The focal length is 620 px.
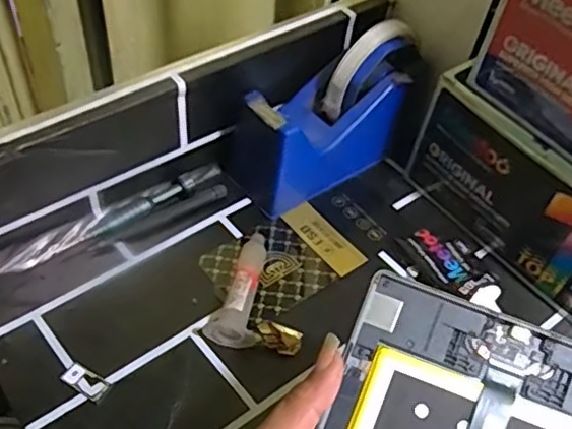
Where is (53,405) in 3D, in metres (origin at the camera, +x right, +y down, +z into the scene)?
(-0.140, 0.115, 0.354)

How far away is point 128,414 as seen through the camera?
1.171 feet

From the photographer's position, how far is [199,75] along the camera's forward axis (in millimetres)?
436

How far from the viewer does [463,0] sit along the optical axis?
498 millimetres

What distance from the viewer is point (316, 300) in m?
0.43

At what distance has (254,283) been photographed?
41.4 centimetres

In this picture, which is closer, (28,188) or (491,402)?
(491,402)

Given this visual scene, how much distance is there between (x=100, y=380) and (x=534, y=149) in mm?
310

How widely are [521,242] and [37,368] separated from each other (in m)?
0.34

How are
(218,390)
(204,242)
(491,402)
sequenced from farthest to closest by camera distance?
(204,242)
(218,390)
(491,402)

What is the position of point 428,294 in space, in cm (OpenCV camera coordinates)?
(6.9, 4.0, 30.1)

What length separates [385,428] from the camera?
0.28 m

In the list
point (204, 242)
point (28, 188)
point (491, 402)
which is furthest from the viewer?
point (204, 242)

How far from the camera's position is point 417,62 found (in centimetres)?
49.4

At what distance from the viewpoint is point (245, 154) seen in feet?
1.60

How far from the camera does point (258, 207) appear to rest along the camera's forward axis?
48.2 cm

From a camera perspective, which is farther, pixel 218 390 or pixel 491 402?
pixel 218 390

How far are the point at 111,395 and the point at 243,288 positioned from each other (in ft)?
0.35

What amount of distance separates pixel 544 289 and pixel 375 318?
0.646 feet

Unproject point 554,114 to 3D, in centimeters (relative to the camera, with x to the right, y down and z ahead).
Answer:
(16.2, -5.7, 39.7)

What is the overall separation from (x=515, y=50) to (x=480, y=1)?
10.5 centimetres

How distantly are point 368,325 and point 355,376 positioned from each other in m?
0.03
